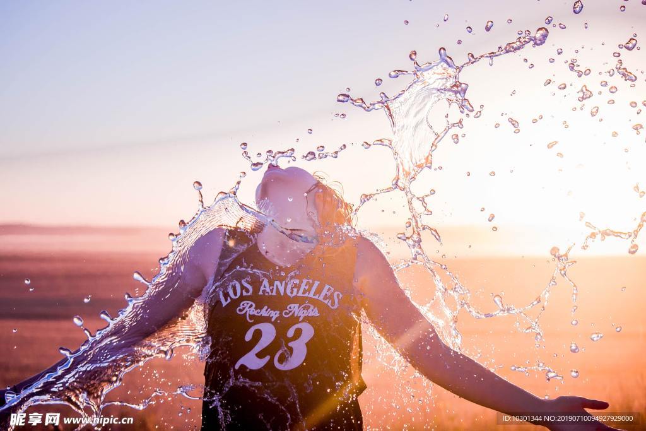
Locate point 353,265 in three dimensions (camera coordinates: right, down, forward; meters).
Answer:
(0.16, 0.26, 2.52)

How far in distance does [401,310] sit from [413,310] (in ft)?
0.20

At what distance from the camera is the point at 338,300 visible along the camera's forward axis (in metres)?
2.51

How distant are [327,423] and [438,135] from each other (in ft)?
6.12

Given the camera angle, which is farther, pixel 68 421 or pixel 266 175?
pixel 68 421

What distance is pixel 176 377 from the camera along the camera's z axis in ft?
14.1

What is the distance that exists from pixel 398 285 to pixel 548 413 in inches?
33.9

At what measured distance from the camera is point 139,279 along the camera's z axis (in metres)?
2.51

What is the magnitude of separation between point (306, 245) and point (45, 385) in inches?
54.9

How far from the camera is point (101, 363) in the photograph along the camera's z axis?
2.46 m

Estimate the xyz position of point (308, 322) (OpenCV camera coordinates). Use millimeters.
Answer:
(-74, 537, 2465)

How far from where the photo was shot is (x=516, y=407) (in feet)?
7.14

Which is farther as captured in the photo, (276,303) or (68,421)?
(68,421)

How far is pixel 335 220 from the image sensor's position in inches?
107

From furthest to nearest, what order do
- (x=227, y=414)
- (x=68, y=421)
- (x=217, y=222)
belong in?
(x=68, y=421) > (x=217, y=222) > (x=227, y=414)

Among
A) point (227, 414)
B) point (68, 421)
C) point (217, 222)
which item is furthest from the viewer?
point (68, 421)

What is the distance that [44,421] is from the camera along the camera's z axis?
3.64 meters

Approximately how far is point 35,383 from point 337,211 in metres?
1.68

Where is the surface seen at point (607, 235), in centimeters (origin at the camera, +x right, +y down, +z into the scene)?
(186, 13, 323)

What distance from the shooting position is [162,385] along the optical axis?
5.05 m

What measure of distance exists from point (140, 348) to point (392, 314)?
134 cm

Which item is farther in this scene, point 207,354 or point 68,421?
point 68,421

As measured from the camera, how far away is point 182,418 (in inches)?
145
